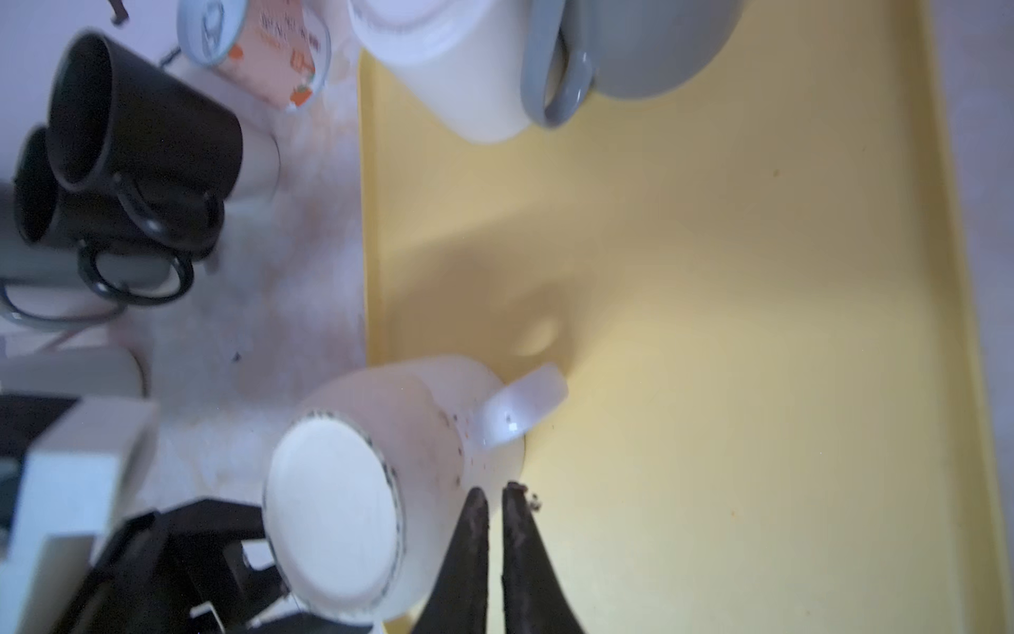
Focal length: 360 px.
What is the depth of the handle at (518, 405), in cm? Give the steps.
Real span ≈ 1.8 cm
Edge pixels: (505, 386), (532, 426)
Apparent span = √((532 − 505)² + (426 − 386)²) = 48 px
Depth = focal length × real span ÷ apparent span = 360 × 1.8 ÷ 48 = 13.5 cm
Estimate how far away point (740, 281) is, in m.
0.157
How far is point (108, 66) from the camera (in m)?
0.224
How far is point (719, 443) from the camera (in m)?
0.158
